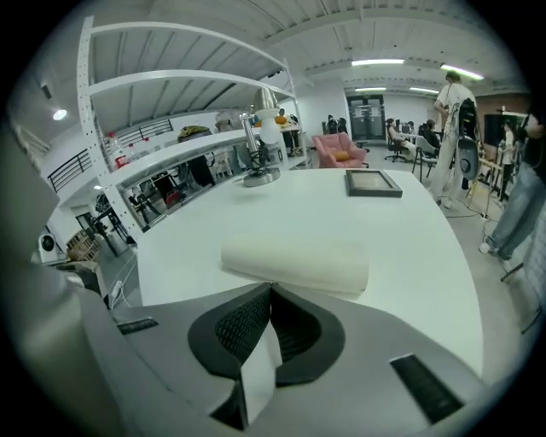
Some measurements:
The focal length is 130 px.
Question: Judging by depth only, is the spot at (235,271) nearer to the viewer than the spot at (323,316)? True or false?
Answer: false

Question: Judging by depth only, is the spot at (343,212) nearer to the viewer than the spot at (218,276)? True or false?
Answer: false

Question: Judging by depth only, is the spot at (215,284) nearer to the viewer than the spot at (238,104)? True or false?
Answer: true

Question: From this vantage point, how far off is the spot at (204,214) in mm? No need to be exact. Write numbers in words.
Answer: three hundred forty-seven millimetres

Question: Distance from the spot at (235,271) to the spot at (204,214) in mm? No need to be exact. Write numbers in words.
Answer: two hundred fifty-seven millimetres

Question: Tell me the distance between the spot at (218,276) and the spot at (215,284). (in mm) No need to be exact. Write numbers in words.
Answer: thirteen millimetres

